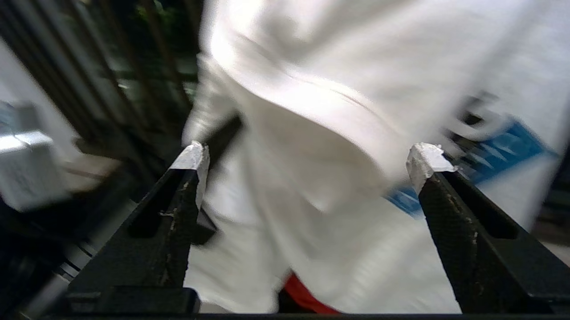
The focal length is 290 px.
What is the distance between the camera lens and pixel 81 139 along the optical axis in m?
1.352

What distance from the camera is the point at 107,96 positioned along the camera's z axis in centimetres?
110.5

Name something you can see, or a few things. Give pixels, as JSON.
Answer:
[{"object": "shirt", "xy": [311, 111]}]
